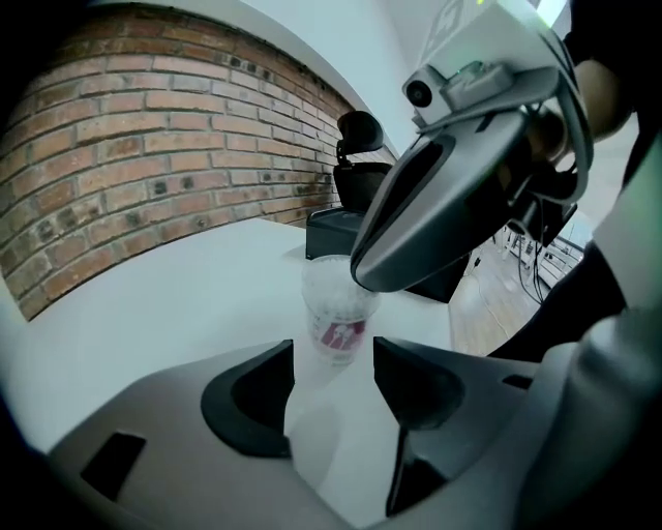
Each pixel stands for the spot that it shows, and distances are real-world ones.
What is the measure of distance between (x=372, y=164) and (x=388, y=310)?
58.6 cm

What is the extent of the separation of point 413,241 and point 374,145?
646mm

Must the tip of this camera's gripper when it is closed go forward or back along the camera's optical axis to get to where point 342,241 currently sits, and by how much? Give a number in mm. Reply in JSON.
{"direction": "forward", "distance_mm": 128}

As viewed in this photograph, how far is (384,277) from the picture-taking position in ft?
0.279

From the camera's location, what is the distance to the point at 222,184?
39.5 cm

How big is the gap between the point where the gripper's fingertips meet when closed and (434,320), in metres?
0.134

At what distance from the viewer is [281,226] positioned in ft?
1.517

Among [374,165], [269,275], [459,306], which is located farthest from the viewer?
[459,306]

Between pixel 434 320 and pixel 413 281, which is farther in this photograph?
pixel 434 320

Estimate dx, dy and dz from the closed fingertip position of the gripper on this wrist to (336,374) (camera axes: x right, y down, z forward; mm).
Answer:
(-5, 40, 6)

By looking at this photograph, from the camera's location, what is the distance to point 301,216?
778 millimetres

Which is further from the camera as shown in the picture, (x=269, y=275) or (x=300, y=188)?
(x=300, y=188)

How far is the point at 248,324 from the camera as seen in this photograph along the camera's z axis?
15.1 cm

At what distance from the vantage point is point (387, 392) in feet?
0.188

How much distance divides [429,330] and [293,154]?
0.768m

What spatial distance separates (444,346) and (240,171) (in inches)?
25.73

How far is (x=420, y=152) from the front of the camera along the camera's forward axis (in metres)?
0.094

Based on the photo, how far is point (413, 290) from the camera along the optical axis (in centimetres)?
21.3

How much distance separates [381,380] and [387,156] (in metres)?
2.563

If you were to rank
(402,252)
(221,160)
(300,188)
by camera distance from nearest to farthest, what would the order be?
(402,252) < (221,160) < (300,188)

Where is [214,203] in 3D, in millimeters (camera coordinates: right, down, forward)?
(-364, -185, 393)

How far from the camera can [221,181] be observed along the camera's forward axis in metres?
0.389

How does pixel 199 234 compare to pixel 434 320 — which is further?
pixel 199 234

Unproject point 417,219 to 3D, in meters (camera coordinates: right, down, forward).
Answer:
(0.039, -0.020, 0.066)

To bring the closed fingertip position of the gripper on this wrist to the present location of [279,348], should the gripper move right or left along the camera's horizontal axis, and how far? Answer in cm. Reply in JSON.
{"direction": "left", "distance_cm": 3.1}

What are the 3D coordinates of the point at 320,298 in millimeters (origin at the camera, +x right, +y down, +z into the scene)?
(-8, 20, 88)

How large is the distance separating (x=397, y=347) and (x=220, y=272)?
0.272 m
